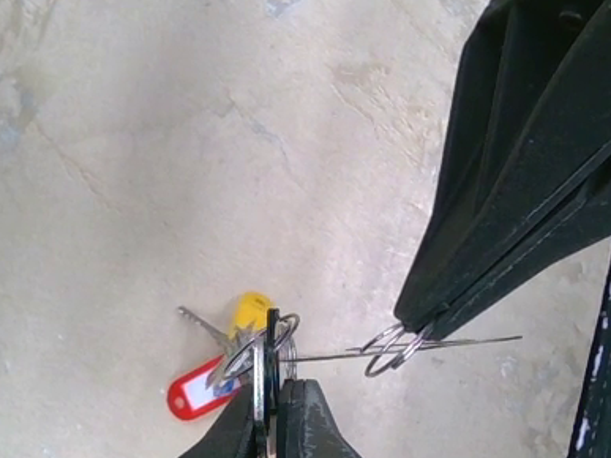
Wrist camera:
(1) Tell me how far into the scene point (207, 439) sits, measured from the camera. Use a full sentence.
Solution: Point (207, 439) sits 10.4 cm from the camera.
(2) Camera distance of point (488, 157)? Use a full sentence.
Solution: The distance between the lens and point (488, 157) is 15.1 cm.
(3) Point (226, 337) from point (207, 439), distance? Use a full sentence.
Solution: The straight-line distance between point (226, 337) and point (207, 439) is 25.4 cm.
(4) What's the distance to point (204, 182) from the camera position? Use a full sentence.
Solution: Seen from the camera, point (204, 182) lies at a depth of 36.7 cm.
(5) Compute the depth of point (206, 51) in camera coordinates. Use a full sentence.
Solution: Point (206, 51) appears at a camera distance of 38.0 cm.
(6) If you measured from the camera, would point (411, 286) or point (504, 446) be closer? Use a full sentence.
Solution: Comparing point (411, 286) and point (504, 446), the smaller distance from the camera belongs to point (411, 286).
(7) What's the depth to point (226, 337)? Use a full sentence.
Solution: Point (226, 337) sits 35.5 cm from the camera.
